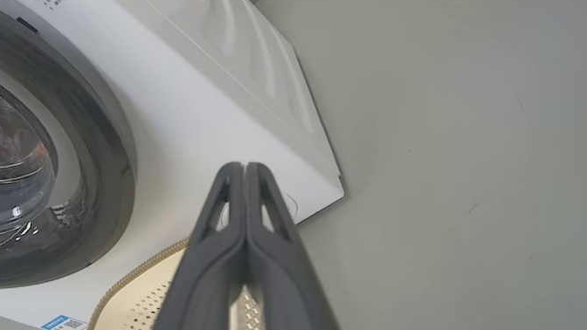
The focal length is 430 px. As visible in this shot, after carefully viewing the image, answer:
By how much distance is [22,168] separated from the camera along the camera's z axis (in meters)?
0.502

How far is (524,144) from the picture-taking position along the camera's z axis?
49.5 centimetres

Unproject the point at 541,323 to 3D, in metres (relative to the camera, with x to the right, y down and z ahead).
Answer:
(0.209, 0.133, 0.414)

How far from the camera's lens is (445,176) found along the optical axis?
1.760 feet

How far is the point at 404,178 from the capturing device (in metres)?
0.568

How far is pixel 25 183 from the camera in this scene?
1.694 feet

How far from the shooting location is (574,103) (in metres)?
0.484

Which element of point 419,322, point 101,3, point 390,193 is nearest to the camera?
point 101,3

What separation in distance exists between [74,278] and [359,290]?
0.405 meters

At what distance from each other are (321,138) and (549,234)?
0.290m

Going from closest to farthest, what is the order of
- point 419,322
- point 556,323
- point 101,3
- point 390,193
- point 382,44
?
point 101,3 < point 556,323 < point 419,322 < point 390,193 < point 382,44

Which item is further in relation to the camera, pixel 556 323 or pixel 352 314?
pixel 352 314

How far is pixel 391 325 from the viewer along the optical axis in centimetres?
49.4

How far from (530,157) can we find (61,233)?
1.759 ft

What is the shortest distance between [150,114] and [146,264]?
26.8 centimetres

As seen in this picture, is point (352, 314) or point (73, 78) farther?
point (352, 314)

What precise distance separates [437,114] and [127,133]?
1.288 ft

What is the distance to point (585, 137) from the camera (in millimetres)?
462

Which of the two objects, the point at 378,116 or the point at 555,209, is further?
the point at 378,116

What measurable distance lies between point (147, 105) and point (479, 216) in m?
0.367

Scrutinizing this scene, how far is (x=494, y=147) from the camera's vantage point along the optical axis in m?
0.514

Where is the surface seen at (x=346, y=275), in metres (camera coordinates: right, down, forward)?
(0.061, 0.132, 0.555)

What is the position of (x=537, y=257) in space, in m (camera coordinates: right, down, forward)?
(0.222, 0.083, 0.440)
